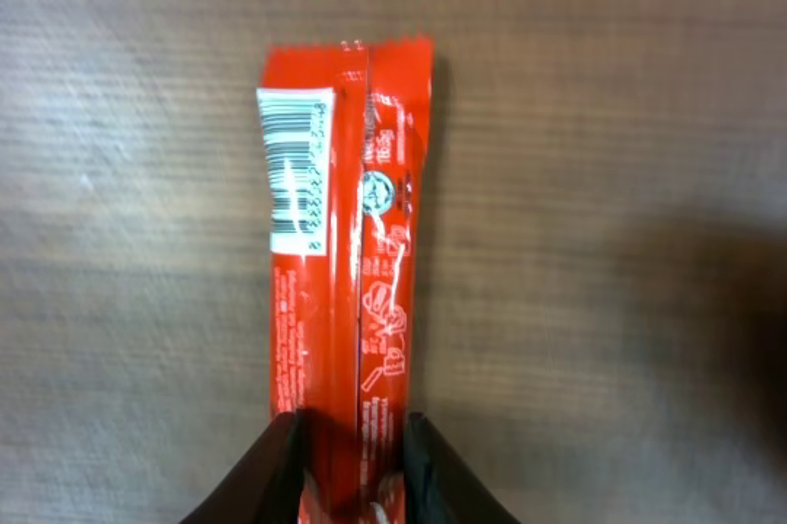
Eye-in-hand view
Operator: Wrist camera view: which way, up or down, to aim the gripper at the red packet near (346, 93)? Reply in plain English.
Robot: Looks like up.
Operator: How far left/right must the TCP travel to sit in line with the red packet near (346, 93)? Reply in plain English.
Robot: It's 1 millimeter left.
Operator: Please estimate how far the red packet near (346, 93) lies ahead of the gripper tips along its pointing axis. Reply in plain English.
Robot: 18 millimeters ahead.
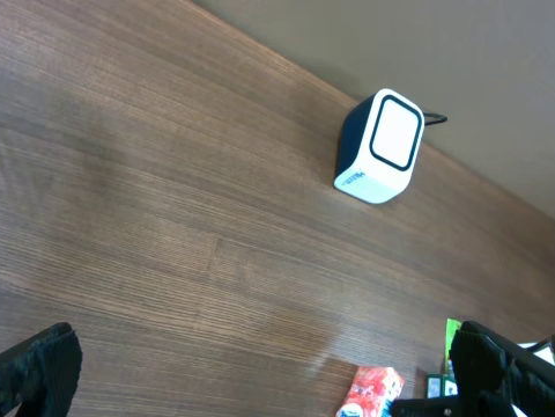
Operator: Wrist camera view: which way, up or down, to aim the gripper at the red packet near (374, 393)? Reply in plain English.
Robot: Looks like down.
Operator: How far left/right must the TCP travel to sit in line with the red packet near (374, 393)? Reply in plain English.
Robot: It's 115 millimeters right.
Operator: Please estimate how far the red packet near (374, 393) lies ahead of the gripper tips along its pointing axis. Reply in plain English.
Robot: 204 millimeters ahead.
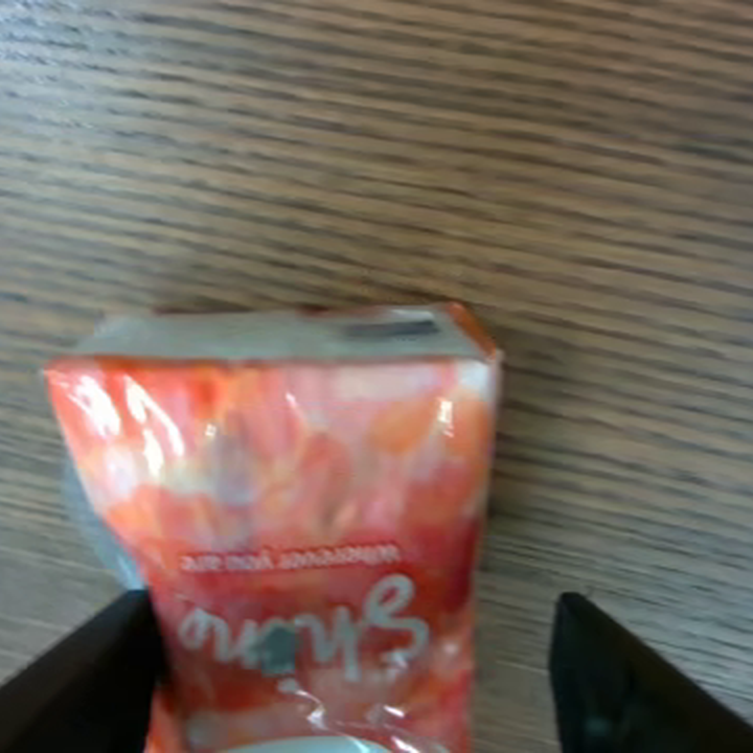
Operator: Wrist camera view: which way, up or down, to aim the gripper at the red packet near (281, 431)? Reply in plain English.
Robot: Looks like up.
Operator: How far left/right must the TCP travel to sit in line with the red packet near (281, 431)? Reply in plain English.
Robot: It's 8 millimeters left.
